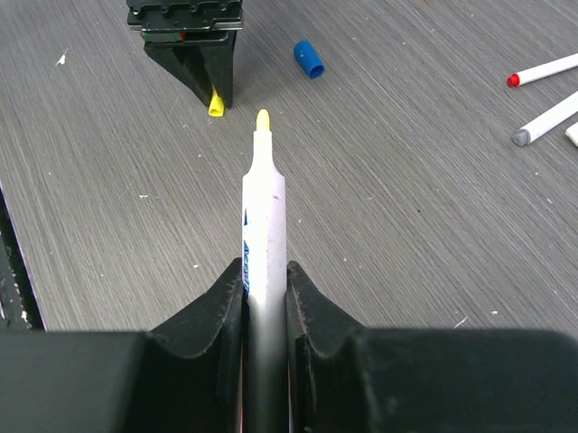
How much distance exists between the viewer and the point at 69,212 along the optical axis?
1.067ft

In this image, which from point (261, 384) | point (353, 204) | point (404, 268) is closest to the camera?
point (261, 384)

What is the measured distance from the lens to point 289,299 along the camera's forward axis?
0.336 ft

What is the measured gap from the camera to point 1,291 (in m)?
0.307

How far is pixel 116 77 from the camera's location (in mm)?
369

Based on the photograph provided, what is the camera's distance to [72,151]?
13.63 inches

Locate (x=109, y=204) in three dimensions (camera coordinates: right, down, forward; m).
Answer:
(-0.152, -0.010, 0.323)

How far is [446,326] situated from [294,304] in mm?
199

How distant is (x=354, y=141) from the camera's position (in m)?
0.315

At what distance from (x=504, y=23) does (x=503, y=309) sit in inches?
9.43

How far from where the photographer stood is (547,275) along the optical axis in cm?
26.5

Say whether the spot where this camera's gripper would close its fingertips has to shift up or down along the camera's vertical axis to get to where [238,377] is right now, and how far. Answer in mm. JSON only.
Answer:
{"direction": "down", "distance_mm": 21}

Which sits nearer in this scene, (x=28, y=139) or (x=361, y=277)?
(x=361, y=277)

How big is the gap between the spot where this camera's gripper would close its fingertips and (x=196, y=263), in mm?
161

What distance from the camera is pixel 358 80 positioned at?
33.4 cm

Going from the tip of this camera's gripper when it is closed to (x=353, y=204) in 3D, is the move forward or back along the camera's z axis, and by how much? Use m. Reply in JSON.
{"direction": "forward", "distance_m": 0.149}

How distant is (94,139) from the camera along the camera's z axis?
1.141ft

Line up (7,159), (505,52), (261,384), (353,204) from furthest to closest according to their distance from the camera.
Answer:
(7,159) > (505,52) > (353,204) > (261,384)

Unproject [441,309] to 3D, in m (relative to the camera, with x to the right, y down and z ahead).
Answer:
(0.102, 0.063, 0.266)

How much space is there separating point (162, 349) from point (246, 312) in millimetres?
67

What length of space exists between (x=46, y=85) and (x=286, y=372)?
15.94 inches

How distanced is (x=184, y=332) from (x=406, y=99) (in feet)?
0.968

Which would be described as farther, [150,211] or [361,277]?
[150,211]

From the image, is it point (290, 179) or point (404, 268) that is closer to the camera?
point (404, 268)

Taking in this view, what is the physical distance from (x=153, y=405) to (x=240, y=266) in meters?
0.095

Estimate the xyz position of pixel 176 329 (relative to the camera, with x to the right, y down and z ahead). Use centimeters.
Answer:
(-2.4, 2.4, 8.1)

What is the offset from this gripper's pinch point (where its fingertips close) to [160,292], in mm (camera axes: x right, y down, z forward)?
(-88, 38, 143)
